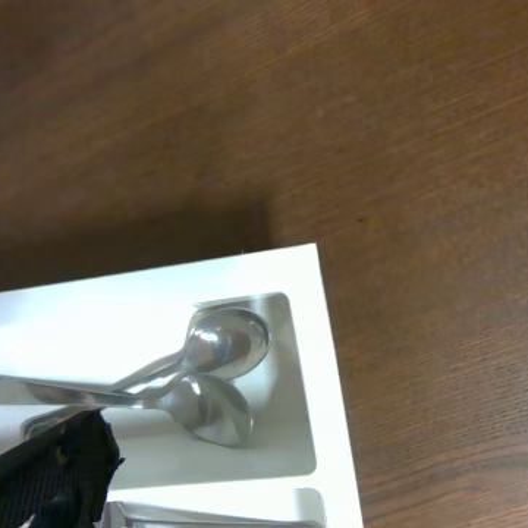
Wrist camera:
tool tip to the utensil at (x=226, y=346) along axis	15.5 centimetres.
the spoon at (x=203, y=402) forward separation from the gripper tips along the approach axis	14.5 centimetres.
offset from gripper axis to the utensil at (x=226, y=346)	6.3 centimetres to the left, then 8.6 centimetres down.
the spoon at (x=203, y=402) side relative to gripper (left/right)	Left.
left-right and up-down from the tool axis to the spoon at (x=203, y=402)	7.7 centimetres to the left, then 11.8 centimetres down.
